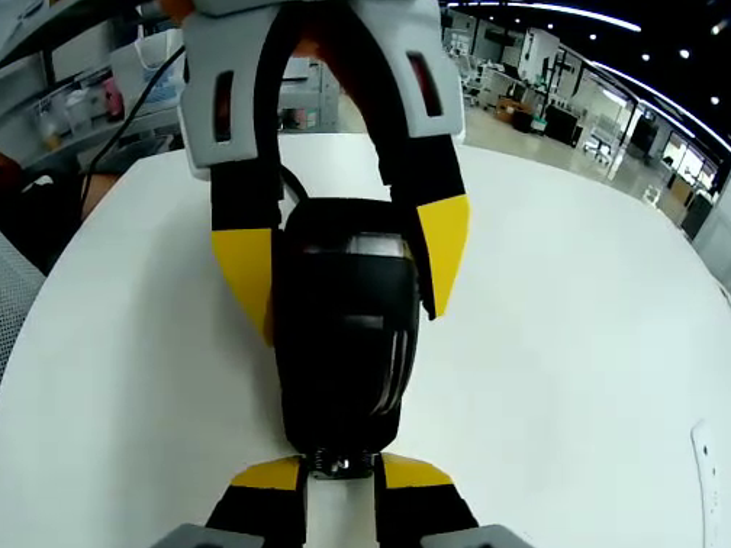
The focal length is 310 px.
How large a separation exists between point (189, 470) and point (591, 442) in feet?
0.723

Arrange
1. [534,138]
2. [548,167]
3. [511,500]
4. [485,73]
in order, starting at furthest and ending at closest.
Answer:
[485,73]
[534,138]
[548,167]
[511,500]

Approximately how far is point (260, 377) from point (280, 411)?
0.021m

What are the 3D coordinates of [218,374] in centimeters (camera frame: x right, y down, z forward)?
(-7.6, 5.0, 13.8)

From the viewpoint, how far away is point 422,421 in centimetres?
13.4

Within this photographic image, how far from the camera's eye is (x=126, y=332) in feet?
0.480

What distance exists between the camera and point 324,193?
0.268m

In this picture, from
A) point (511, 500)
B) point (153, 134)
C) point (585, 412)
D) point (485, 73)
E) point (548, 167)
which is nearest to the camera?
point (511, 500)

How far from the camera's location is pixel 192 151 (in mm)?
84

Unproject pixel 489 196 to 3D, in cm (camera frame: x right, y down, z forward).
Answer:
(13.4, -8.6, 30.7)

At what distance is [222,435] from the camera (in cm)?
11.6

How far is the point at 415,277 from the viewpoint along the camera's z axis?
9.0 centimetres

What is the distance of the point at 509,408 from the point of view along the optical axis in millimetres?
142

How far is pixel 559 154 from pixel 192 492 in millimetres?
4569

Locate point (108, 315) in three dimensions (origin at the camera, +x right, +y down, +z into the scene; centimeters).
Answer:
(-17.3, 2.2, 15.2)

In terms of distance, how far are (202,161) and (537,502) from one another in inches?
8.11

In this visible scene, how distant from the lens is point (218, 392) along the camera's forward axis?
0.432ft

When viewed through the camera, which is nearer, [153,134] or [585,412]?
[585,412]

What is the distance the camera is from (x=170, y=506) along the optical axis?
0.086m

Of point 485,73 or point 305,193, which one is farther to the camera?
point 485,73

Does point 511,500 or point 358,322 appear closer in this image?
point 358,322

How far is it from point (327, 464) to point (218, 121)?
0.420ft

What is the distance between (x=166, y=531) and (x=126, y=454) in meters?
0.045
